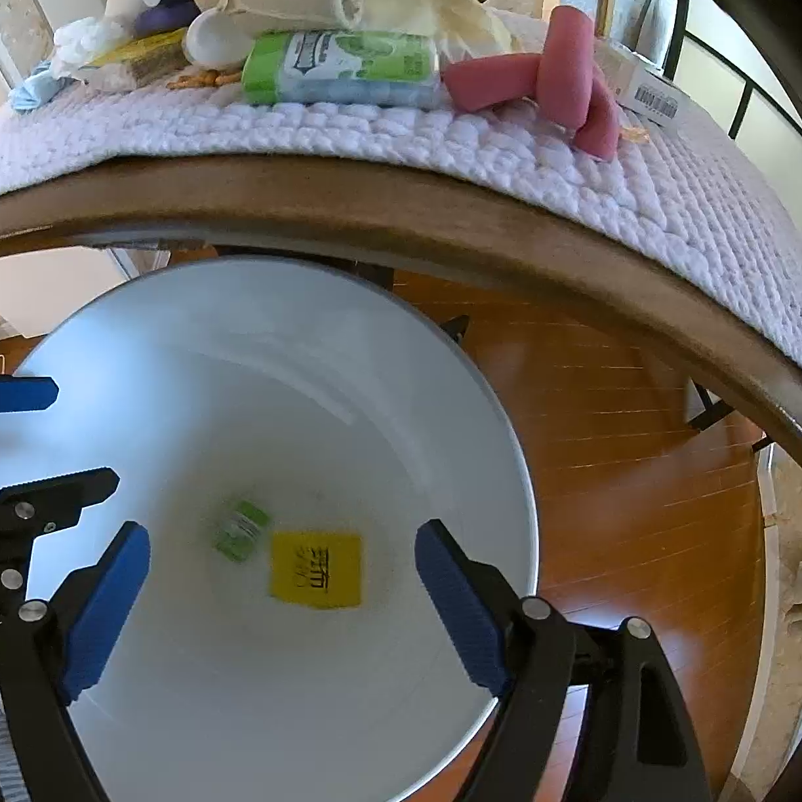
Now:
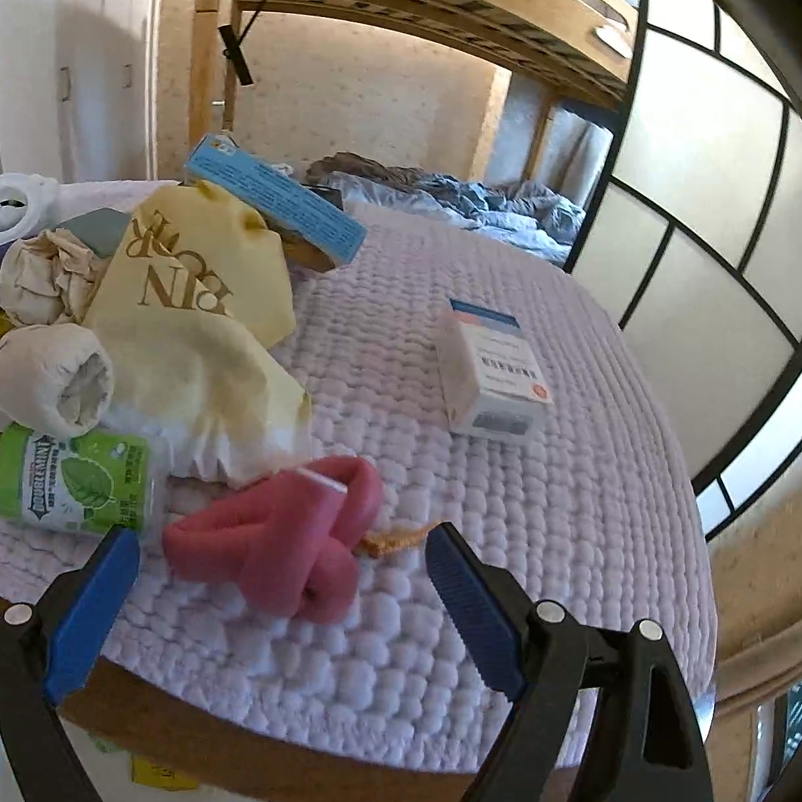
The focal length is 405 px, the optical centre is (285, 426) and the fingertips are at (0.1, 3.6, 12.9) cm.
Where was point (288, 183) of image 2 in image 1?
out of view
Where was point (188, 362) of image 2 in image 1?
out of view
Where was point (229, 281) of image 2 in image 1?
out of view
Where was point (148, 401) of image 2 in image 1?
[389, 19]
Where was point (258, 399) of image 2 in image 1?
[483, 20]
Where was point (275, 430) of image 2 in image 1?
[502, 43]
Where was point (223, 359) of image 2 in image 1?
out of view
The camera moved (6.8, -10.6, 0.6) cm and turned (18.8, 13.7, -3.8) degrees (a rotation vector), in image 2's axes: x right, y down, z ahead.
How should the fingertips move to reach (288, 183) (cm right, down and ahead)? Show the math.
In image 1: out of view, so can't triangulate
Depth by eye ≈ 16.0 cm
Right of the camera ≈ 0.1 cm
Down from the camera ≈ -11.0 cm
Offset = (right, down, depth) - fingertips = (0.1, -11.0, 16.0) - (0.1, 3.6, 12.9) = (0.0, -14.6, 3.1) cm
Is that point where the fingertips would close? no
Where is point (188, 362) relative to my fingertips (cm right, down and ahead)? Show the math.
In image 1: out of view, so can't triangulate
Depth by eye ≈ 13.5 cm
Right of the camera = (x - centre x) * depth / focal length = (188 - 285) * 13.5 / 405 = -3.2 cm
Down from the camera = (y - centre y) * depth / focal length = (362 - 426) * 13.5 / 405 = -2.1 cm
Offset = (right, down, depth) - fingertips = (-3.2, -2.1, 13.5) - (0.1, 3.6, 12.9) = (-3.3, -5.7, 0.6) cm
Is that point where the fingertips would close? no
